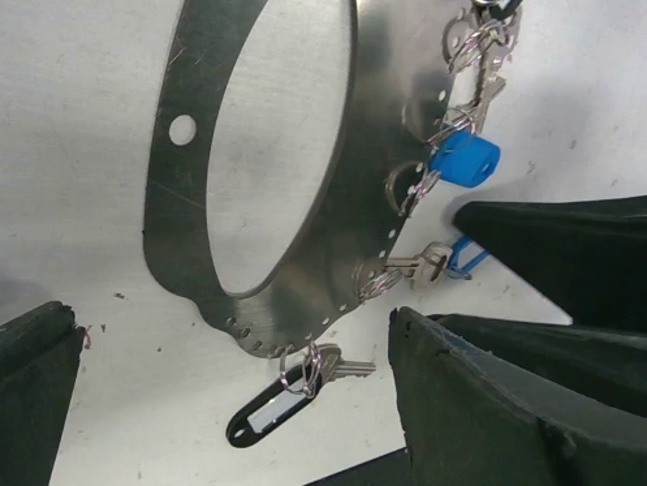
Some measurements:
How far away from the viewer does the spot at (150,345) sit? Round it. Roughly 18 cm from the viewpoint.
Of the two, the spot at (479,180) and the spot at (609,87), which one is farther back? The spot at (609,87) sits farther back.
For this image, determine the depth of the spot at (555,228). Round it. 25 cm, roughly.
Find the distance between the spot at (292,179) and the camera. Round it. The spot at (292,179) sits about 19 cm away.
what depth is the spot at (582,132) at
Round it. It's about 32 cm away.
